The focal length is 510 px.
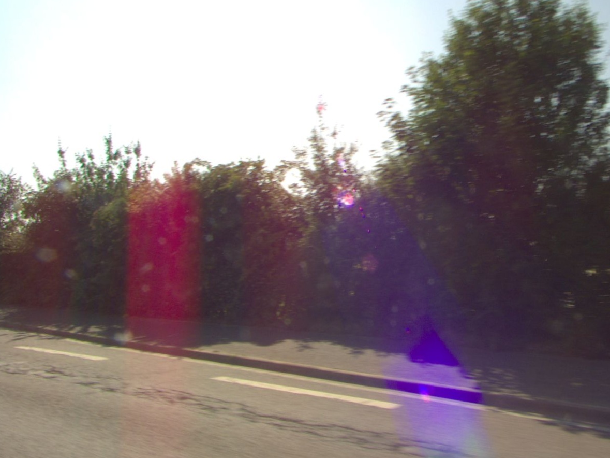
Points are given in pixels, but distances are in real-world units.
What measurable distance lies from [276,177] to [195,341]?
6.03 m

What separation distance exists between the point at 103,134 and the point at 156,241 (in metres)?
5.62

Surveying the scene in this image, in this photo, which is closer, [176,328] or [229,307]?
[176,328]

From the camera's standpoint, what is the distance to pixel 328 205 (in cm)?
1339

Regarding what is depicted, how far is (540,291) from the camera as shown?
817 cm

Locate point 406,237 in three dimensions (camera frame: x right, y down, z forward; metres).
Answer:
(2.09, 0.15, 10.30)

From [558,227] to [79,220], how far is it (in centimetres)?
1599

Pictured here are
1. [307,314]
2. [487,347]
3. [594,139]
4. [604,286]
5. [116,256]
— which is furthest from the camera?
[116,256]

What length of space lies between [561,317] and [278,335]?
581 cm

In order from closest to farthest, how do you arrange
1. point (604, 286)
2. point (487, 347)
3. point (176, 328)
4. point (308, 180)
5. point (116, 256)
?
point (604, 286) → point (487, 347) → point (176, 328) → point (308, 180) → point (116, 256)

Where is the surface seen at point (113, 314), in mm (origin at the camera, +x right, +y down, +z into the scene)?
(-5650, 2482, 16083)

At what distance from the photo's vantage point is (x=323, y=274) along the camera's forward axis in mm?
11800

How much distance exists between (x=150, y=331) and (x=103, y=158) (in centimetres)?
934

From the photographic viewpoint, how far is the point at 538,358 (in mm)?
7584

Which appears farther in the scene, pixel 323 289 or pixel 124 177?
pixel 124 177

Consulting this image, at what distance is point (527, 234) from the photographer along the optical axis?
26.9 feet

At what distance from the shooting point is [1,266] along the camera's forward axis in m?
23.8

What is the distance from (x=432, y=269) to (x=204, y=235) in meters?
6.89

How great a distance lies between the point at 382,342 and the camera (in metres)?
9.45

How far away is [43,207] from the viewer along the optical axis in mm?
19954

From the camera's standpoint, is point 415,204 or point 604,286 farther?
point 415,204

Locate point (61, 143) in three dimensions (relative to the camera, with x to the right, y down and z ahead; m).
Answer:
(-7.82, -2.64, 18.12)

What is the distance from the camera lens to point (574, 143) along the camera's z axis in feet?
30.1
